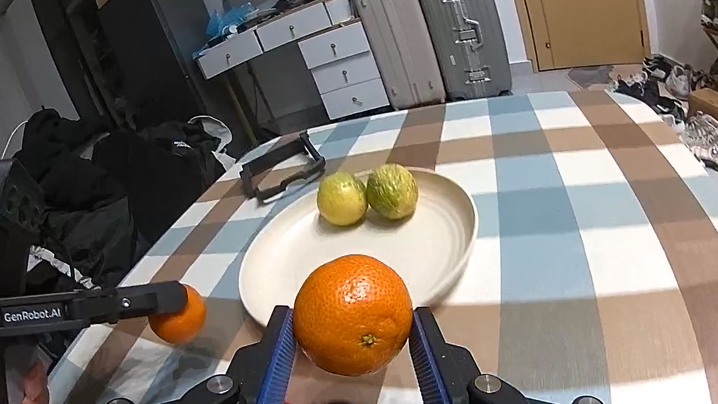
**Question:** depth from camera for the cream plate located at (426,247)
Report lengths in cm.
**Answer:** about 27 centimeters

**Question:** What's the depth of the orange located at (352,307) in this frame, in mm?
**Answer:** about 110 millimeters

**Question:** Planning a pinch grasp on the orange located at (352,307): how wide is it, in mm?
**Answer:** about 40 millimeters

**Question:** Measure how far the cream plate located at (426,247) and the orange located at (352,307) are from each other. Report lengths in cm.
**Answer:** about 17 centimeters

